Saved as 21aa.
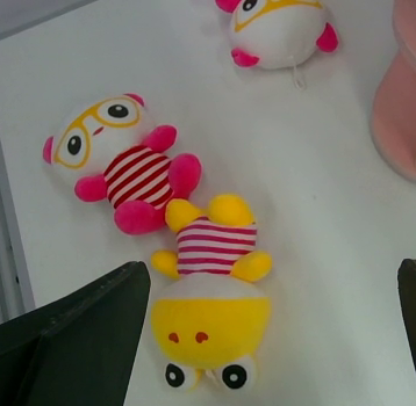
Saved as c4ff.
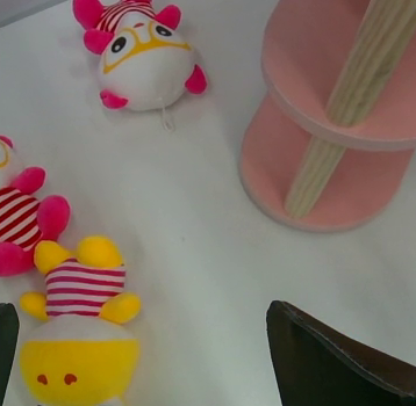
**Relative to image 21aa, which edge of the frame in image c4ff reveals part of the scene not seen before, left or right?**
right

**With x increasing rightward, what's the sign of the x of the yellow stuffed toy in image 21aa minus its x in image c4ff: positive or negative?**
positive

